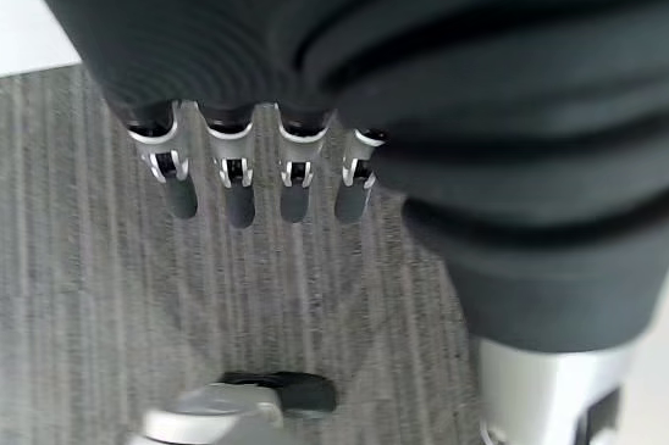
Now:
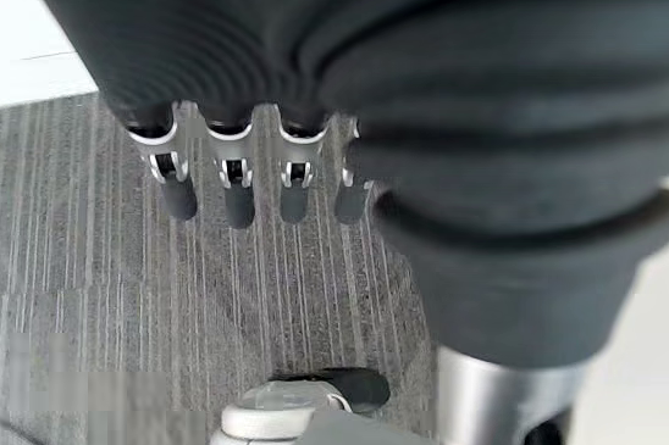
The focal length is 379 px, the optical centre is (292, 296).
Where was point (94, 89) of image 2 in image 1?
[16, 72]
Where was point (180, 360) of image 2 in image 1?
[127, 372]
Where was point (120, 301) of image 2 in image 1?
[60, 311]
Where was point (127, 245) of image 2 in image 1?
[64, 250]
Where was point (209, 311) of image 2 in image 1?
[155, 320]
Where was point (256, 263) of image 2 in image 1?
[205, 269]
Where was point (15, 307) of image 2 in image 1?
out of view
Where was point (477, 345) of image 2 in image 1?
on the gripper
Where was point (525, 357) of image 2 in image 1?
on the gripper
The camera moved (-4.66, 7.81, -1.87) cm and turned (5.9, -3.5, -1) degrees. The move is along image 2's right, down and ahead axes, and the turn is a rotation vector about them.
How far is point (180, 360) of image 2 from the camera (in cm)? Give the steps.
Same point in image 1: (127, 372)
Lens distortion: small
With the camera's turn undone = (127, 372) rotated by (-5.9, 3.5, 1) degrees = (148, 408)
Parallax in y = 408 - 360 = 48 px
Pixels from centre = 408 - 296 = 112 px
Depth = (focal length · move down - pixels from centre · move ahead) / parallax = (379 · 7.81 - 112 · (-1.87)) / 48 = (2959.99 - (-209.44)) / 48 = 3169.43 / 48 = 66.0 cm
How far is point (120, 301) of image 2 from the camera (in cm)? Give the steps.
Same point in image 1: (60, 311)
Lens distortion: small
With the camera's turn undone = (60, 311) rotated by (-5.9, 3.5, 1) degrees = (88, 345)
Parallax in y = 345 - 301 = 44 px
Pixels from centre = 345 - 296 = 49 px
Depth = (focal length · move down - pixels from centre · move ahead) / parallax = (379 · 7.81 - 49 · (-1.87)) / 44 = (2959.99 - (-91.63)) / 44 = 3051.62 / 44 = 69.4 cm
